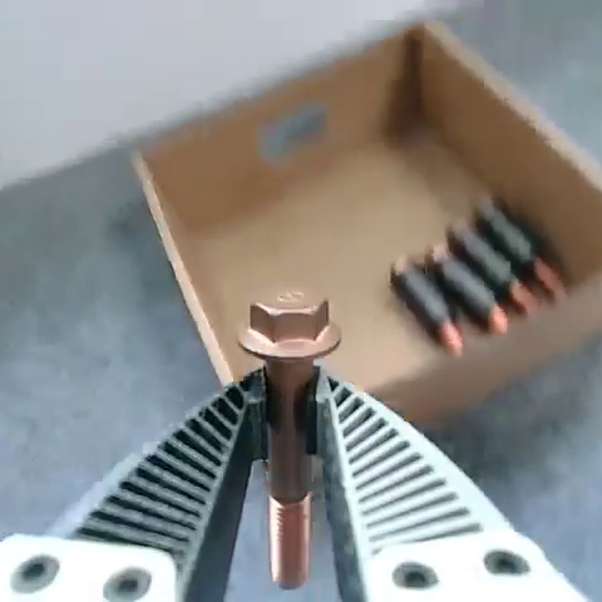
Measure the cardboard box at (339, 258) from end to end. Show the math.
Real size ≈ 18.4 cm
Edge pixels: (197, 322), (579, 152)
Size in the image = √((579 − 197)² + (322 − 152)²) = 418 px
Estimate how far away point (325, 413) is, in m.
0.117
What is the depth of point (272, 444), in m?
0.128
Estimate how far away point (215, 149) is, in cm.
33.2
